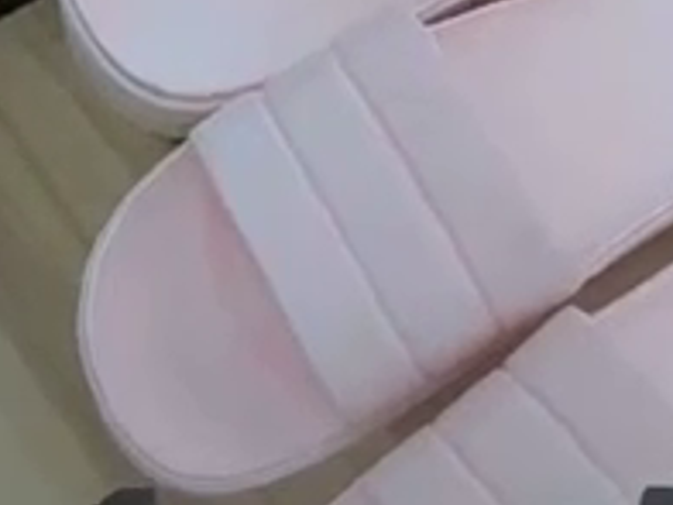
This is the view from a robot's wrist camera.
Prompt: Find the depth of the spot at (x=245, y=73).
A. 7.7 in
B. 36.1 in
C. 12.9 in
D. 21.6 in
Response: C

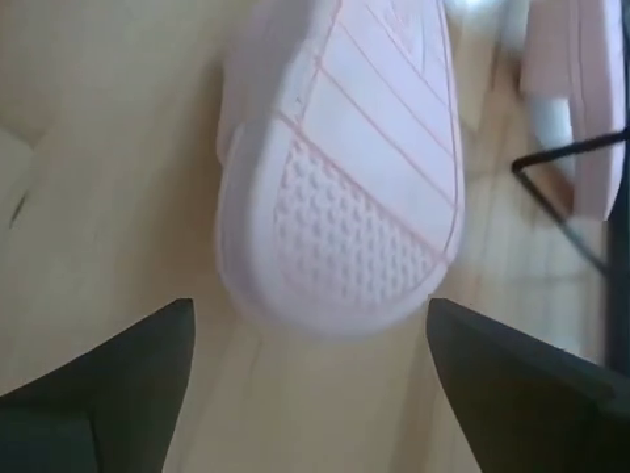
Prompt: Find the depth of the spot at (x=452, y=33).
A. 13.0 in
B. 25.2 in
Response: A

